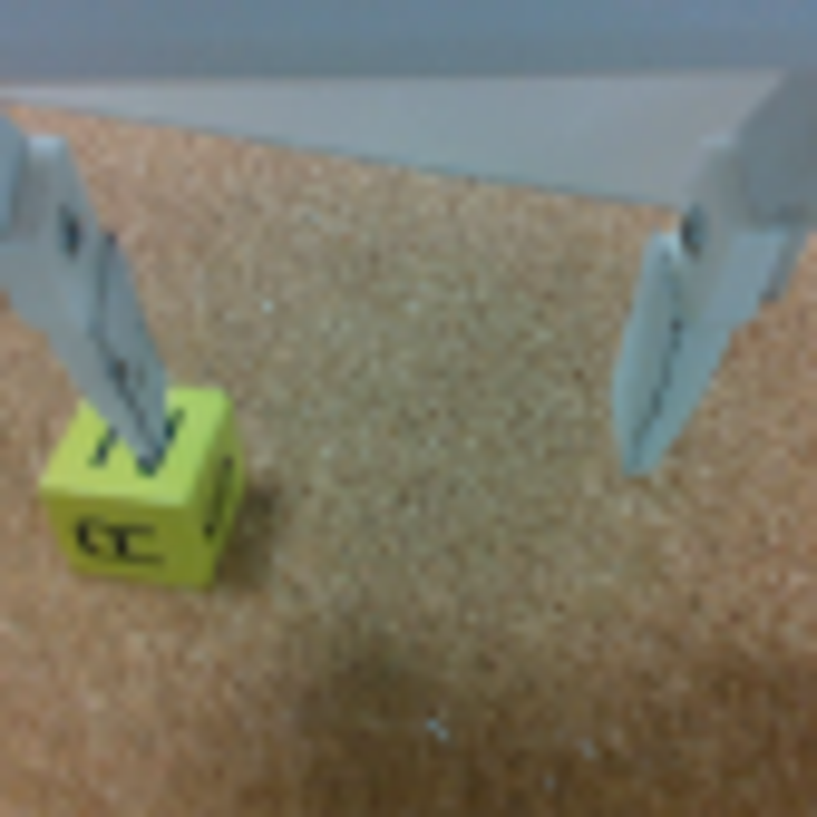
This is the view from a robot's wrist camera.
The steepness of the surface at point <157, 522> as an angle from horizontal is 88°.
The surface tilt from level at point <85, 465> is 1°.
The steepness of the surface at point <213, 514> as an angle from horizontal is 90°.
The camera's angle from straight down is 43°.
